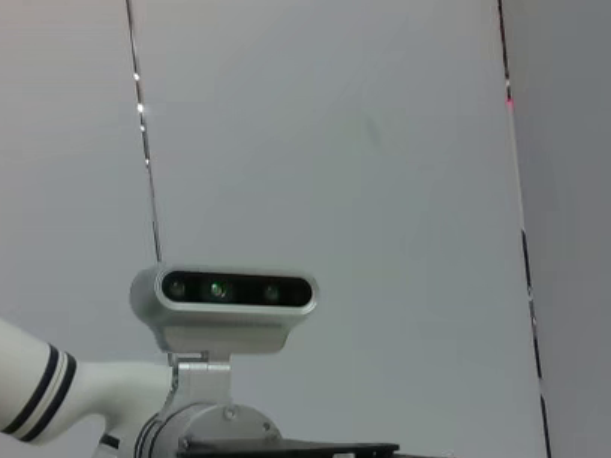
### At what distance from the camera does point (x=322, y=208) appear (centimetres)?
The depth is 95.4 cm.

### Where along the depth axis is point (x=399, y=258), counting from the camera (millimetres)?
I'd say 976 mm.

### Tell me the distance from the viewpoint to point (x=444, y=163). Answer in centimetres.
About 99.9 cm from the camera.

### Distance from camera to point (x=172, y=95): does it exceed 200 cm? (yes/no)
No.

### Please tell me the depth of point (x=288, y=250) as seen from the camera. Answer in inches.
Close to 37.0 in.

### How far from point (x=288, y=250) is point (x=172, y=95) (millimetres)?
They're about 195 mm apart.

